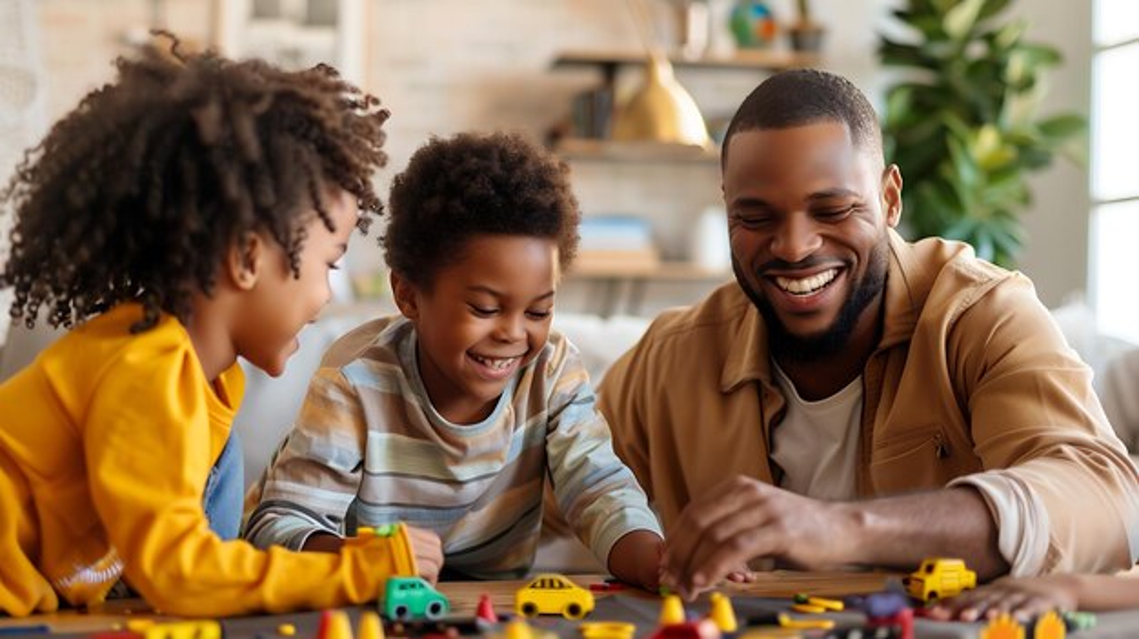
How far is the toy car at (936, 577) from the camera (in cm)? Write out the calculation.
Endpoints: (905, 587), (975, 573)
Physical span ~ 7.0 cm
Span in pixels = sqrt((975 - 905)**2 + (587 - 573)**2) = 71 px
Focal length ~ 1360 px
Distance from the camera = focal length * physical span / span in pixels = 1360 * 7.0 / 71 = 134.1 cm
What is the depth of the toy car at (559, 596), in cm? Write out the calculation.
Endpoints: (515, 594), (594, 598)
Physical span ~ 7.6 cm
Span in pixels = sqrt((594 - 515)**2 + (598 - 594)**2) = 79 px
Distance from the camera = focal length * physical span / span in pixels = 1360 * 7.6 / 79 = 130.8 cm
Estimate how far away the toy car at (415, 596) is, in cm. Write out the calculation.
Endpoints: (380, 605), (449, 604)
Physical span ~ 6.4 cm
Span in pixels = sqrt((449 - 380)**2 + (605 - 604)**2) = 69 px
Distance from the camera = focal length * physical span / span in pixels = 1360 * 6.4 / 69 = 126.1 cm
